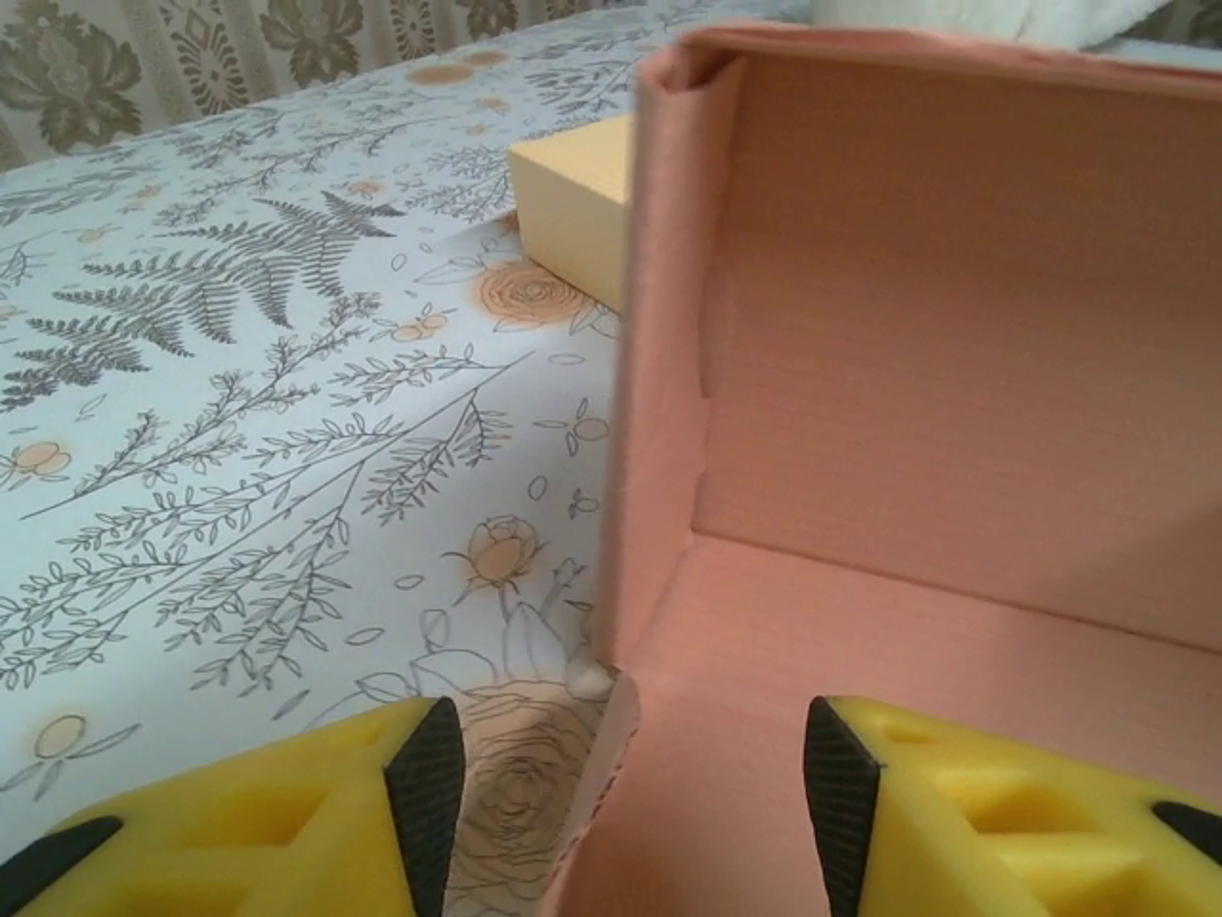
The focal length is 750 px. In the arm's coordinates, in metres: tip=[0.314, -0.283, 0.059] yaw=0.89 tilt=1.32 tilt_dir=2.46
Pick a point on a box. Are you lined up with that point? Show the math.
Box: pixel (917, 383)
Where the gripper would land if it went straight down: (638, 862)
Offset right in the image ≈ 0.051 m
Offset up in the image ≈ 0.058 m
Image right, in the arm's axes = (cos(yaw), sin(yaw)) = (cos(0.89), sin(0.89)) = (0.629, 0.777)
Image up, in the arm's axes = (-sin(yaw), cos(yaw)) = (-0.777, 0.629)
Move = offset right × image right + offset up × image up = 0.051 × (0.629, 0.777) + 0.058 × (-0.777, 0.629) = (-0.013, 0.076) m
Target = tip + move = (0.314, -0.283) + (-0.013, 0.076) = (0.301, -0.207) m
Distance to move = √((-0.013)² + 0.076²) = 0.077 m
Lined up (within 0.02 m)? 0.077 ≥ 0.02, so no
